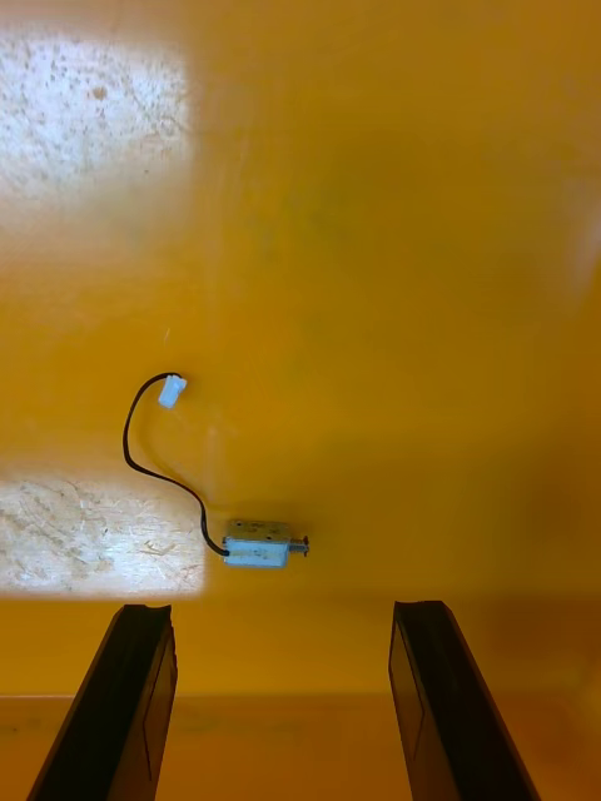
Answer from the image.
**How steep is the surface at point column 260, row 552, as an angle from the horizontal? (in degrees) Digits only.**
1

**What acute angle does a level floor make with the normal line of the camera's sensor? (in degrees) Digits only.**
67

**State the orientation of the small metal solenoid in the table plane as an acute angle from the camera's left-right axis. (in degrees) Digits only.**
7

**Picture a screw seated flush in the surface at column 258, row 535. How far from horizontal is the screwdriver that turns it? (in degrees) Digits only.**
7

